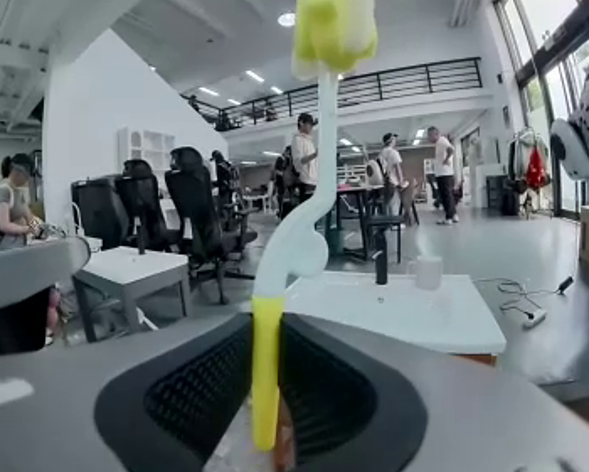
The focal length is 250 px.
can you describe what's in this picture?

a gripper holds up a pale blue and yellow brush-like tool in a big bright workspace, with a white sink-like surface, black office chairs and several people in the background.

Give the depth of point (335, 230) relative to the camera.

about 2.72 meters

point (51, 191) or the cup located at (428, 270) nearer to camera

the cup located at (428, 270)

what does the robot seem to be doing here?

moving a brush near a sink

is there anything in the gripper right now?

yes, it's holding a pale blue and yellow brush-like tool by its yellow end.

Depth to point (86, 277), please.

about 1.10 meters

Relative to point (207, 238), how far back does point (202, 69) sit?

about 5.24 meters

